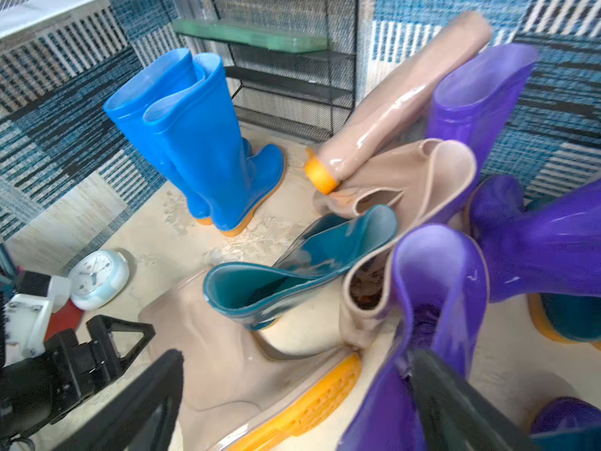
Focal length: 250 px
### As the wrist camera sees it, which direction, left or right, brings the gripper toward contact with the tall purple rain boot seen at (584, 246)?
right

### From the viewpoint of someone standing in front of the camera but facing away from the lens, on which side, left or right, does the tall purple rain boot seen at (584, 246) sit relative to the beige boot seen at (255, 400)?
right

